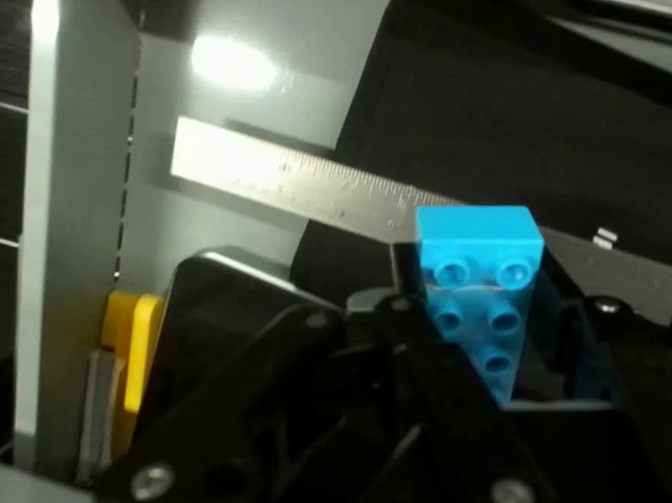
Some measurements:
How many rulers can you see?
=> There is one ruler.
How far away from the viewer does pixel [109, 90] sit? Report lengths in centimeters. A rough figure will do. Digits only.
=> 25
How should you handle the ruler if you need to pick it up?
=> Grip it by its long edges.
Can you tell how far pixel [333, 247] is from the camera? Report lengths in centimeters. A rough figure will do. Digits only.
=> 27
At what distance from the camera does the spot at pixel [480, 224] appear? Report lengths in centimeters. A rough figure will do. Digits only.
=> 15
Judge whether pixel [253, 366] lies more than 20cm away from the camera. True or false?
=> false
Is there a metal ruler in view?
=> Yes, there is.
